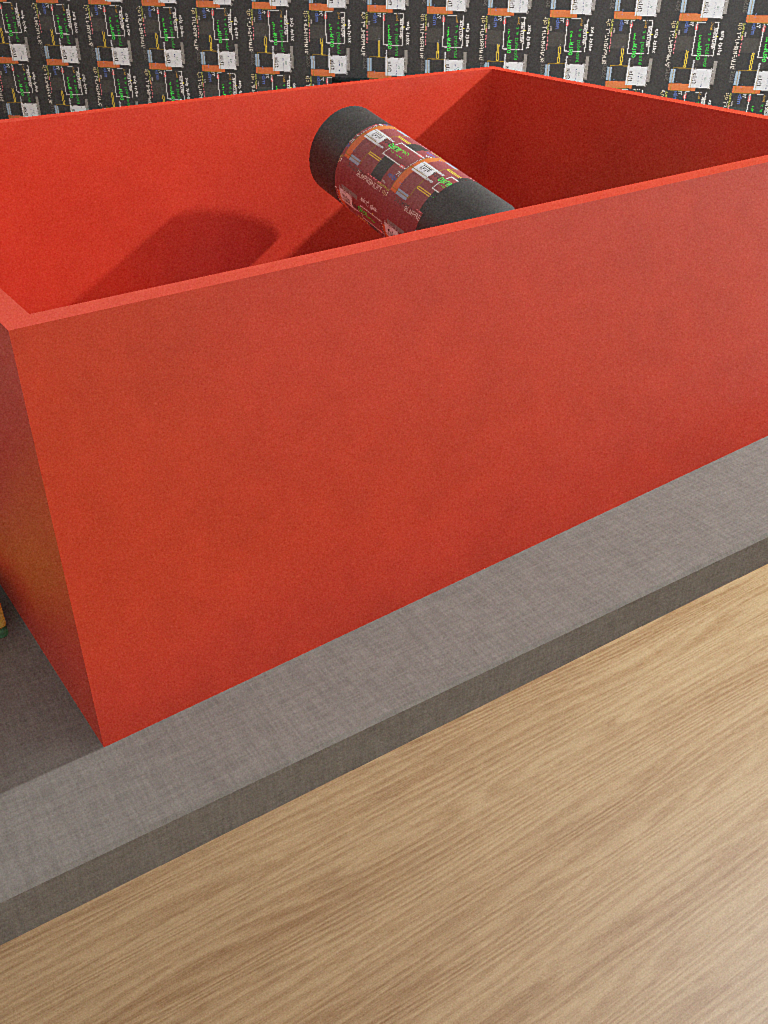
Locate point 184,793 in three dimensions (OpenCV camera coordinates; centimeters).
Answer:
(-9.4, 13.3, 43.7)

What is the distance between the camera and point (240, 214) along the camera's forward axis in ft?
2.637

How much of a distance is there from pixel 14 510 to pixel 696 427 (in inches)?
18.19

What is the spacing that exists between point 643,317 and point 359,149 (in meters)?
0.305

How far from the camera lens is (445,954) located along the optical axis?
4.020ft

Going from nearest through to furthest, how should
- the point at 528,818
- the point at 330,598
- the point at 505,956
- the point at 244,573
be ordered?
1. the point at 244,573
2. the point at 330,598
3. the point at 505,956
4. the point at 528,818

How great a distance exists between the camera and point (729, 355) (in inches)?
25.51

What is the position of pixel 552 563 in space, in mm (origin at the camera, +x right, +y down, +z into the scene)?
(108, 33, 592)

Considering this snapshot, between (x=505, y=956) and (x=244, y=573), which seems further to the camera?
(x=505, y=956)

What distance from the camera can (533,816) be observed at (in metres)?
1.412

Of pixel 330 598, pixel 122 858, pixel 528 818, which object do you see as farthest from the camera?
pixel 528 818

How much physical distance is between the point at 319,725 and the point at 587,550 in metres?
0.227

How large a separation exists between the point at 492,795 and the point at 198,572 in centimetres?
111.1

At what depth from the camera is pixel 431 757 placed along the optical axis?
59.39 inches

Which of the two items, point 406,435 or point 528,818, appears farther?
point 528,818

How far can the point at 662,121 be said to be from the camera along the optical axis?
30.00 inches

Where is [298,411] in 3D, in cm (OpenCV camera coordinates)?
(-4.1, -4.8, 43.9)

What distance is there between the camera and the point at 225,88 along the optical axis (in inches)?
137.85

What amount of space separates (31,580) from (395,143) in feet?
1.512

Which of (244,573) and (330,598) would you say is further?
(330,598)

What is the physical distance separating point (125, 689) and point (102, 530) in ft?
0.304

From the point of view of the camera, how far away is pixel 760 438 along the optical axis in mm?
732

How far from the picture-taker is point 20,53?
3592 millimetres
